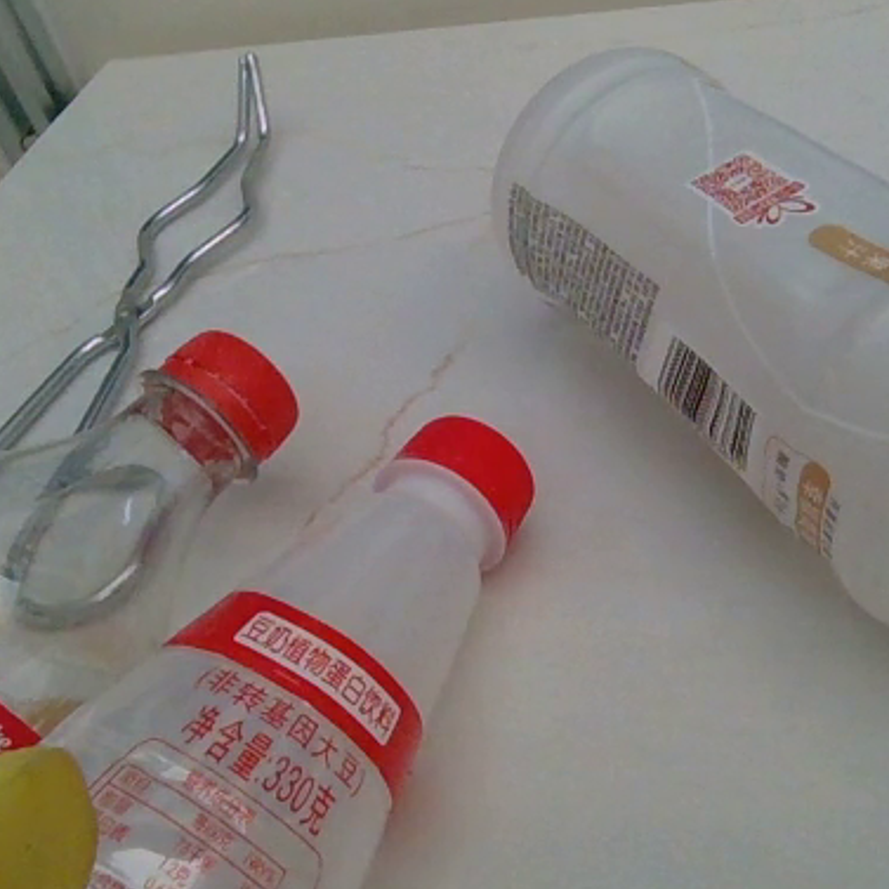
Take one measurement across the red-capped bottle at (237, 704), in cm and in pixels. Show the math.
Real size: about 4.3 cm
Endpoints: (145, 664), (404, 779)
Size in pixels = sqrt((404 - 145)^2 + (779 - 664)^2) = 283 px
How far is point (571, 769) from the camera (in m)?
0.168
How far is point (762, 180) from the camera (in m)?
0.179
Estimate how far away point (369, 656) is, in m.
0.142
